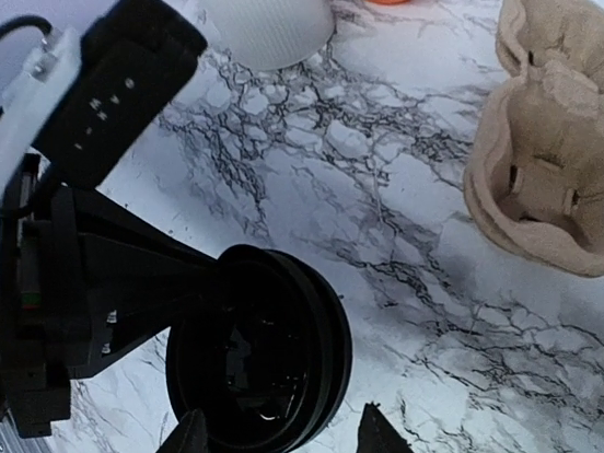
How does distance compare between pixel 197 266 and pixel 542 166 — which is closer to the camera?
pixel 197 266

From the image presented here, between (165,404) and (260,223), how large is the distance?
0.149 meters

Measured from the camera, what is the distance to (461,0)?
0.962ft

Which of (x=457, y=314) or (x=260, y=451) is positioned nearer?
(x=260, y=451)

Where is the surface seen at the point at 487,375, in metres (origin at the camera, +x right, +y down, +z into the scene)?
(0.110, 0.086, 0.192)

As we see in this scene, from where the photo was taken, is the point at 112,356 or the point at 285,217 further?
the point at 285,217

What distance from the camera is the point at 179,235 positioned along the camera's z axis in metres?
0.285

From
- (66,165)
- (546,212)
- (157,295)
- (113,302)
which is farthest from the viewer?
(546,212)

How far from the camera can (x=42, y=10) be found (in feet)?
1.178

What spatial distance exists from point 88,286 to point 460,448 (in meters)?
0.209

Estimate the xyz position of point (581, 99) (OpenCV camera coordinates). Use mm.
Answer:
(162, -74, 169)

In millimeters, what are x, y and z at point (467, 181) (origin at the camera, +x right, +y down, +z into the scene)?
(88, -24, 188)

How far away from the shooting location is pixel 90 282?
103 mm

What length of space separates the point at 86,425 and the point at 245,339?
21.1 centimetres

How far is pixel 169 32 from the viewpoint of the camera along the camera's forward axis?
7.8 centimetres

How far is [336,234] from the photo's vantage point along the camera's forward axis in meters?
0.250

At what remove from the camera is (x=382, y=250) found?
0.779 feet

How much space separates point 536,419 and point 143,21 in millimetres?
257

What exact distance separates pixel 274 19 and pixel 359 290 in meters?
0.213

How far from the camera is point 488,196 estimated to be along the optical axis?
0.169 metres

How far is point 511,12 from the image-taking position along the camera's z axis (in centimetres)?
20.0

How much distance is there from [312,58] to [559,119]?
211 millimetres

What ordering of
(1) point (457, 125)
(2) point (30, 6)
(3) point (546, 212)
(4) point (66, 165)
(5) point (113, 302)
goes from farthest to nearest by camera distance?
1. (2) point (30, 6)
2. (1) point (457, 125)
3. (3) point (546, 212)
4. (5) point (113, 302)
5. (4) point (66, 165)
